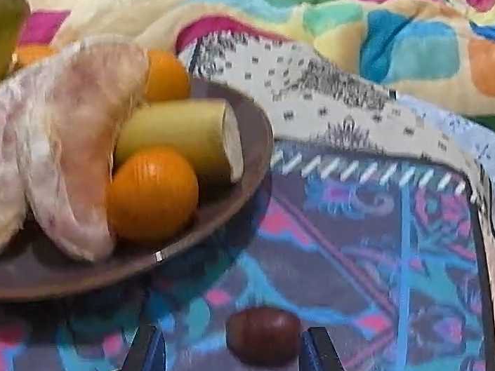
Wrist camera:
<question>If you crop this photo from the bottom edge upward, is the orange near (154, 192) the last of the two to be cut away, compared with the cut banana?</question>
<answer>No</answer>
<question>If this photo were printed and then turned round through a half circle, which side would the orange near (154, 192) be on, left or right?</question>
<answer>Right</answer>
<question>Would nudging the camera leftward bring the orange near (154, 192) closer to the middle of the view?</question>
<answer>Yes</answer>
